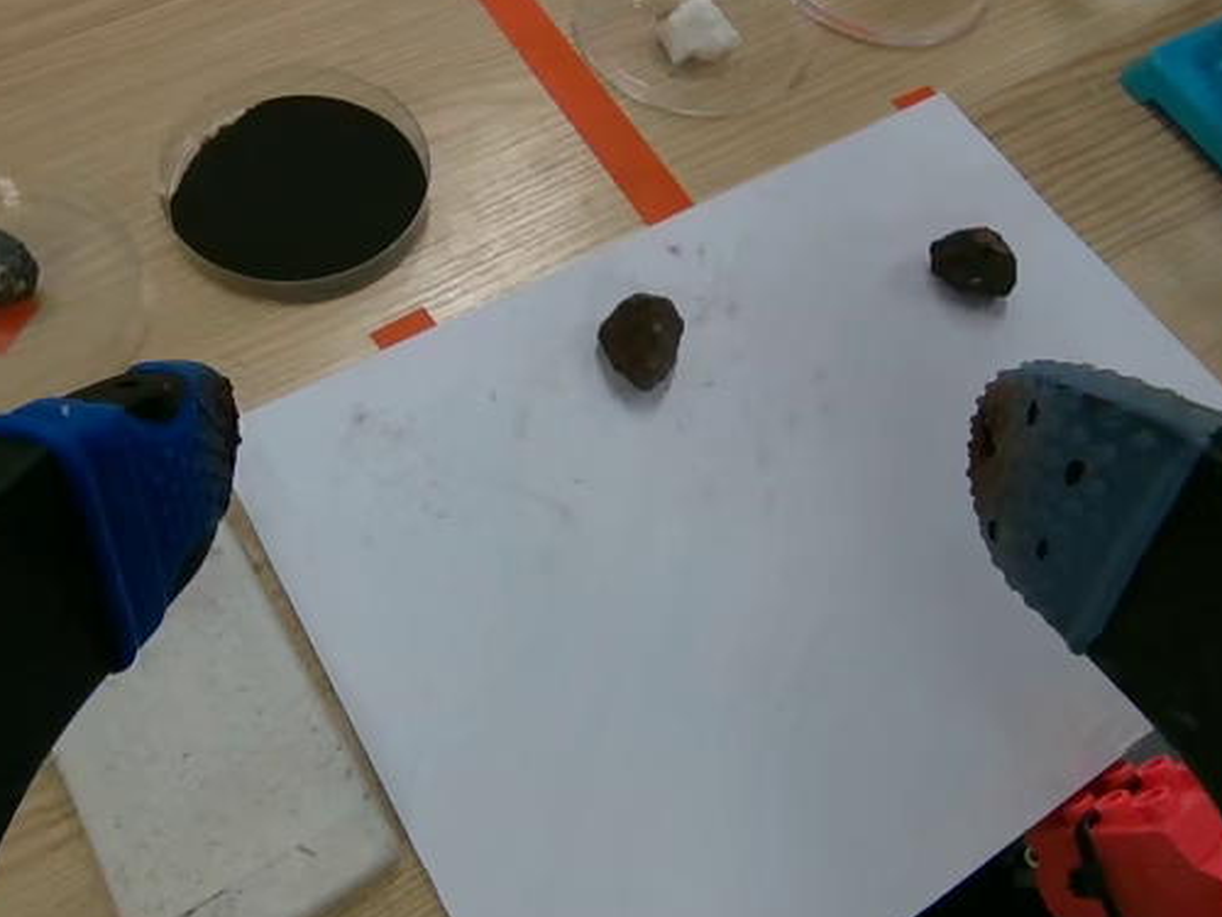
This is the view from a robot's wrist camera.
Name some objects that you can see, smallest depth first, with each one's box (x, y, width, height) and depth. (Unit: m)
- dark brown rock: [599, 293, 85, 98]; 0.292 m
- dark brown rock: [929, 227, 88, 71]; 0.317 m
- petri dish with black powder: [159, 68, 271, 230]; 0.323 m

